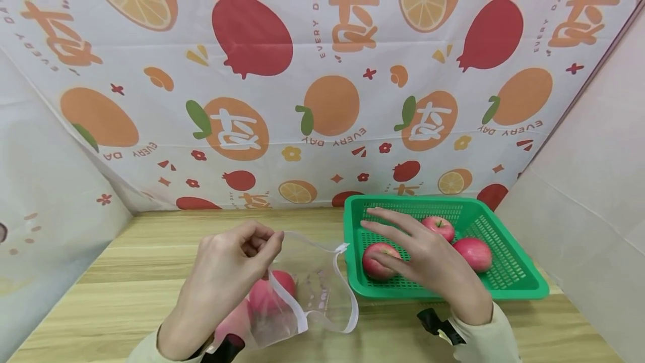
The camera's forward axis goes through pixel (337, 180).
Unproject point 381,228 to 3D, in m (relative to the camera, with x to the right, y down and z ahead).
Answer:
(0.057, 0.068, 0.306)

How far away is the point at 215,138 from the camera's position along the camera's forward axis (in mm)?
480

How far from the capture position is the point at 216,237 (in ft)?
0.758

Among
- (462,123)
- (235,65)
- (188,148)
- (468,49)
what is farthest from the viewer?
(462,123)

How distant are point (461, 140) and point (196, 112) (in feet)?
1.907

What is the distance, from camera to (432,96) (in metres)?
0.489

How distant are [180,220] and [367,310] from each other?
52.6 centimetres

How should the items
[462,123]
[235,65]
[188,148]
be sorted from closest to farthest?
[235,65] → [188,148] → [462,123]

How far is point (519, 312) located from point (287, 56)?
0.682 meters

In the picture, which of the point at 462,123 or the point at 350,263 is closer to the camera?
the point at 350,263

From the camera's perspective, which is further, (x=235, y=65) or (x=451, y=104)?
(x=451, y=104)

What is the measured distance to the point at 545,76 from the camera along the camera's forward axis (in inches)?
19.22

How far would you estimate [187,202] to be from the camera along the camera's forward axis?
0.619 metres

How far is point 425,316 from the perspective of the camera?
13.39 inches

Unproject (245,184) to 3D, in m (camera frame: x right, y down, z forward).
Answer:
(-0.228, 0.011, 0.585)

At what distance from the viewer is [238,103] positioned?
17.14 inches

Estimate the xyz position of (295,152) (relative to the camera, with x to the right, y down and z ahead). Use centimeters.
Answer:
(-9.3, -7.0, 52.3)

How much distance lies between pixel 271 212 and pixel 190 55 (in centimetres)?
42.7

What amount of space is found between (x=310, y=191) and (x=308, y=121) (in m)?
0.220

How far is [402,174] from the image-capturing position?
0.631 m

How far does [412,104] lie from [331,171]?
242 mm

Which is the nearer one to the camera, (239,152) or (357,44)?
(357,44)

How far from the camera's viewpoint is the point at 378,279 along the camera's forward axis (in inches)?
19.64
